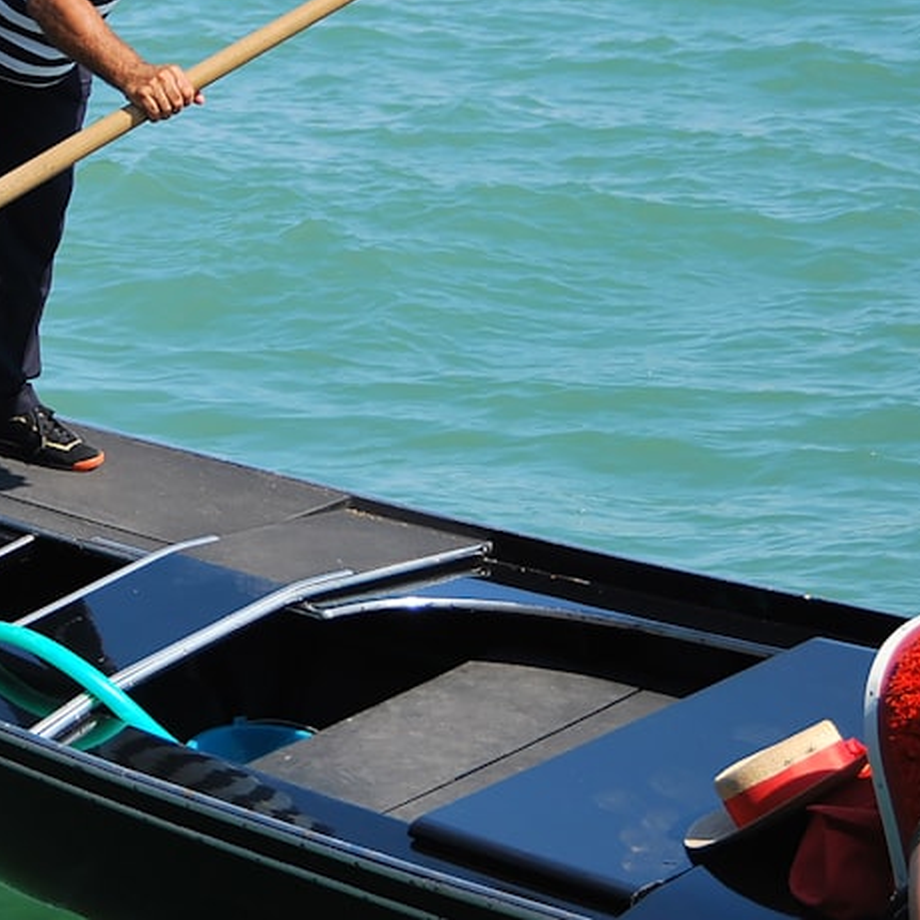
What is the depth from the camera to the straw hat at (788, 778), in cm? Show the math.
Edge pixels: (685, 838), (867, 751)
Real size across the view ≈ 20.8 cm
Apparent size = √((867 − 685)² + (838 − 751)²) = 202 px
Focal length ≈ 4740 px
Depth = focal length × real size / apparent size = 4740 × 20.8 / 202 = 488.1 cm
